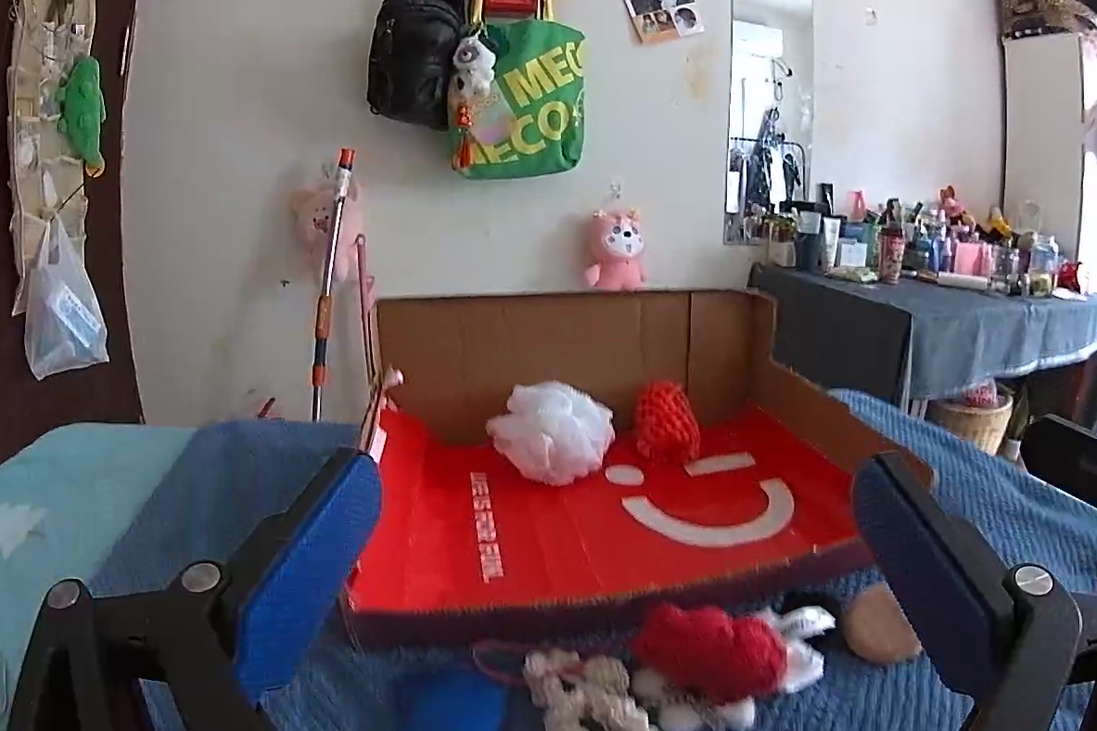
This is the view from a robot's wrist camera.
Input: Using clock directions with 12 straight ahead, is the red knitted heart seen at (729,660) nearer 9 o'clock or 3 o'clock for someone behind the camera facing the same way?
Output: 3 o'clock.
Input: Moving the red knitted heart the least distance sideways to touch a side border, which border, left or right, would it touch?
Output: Right.
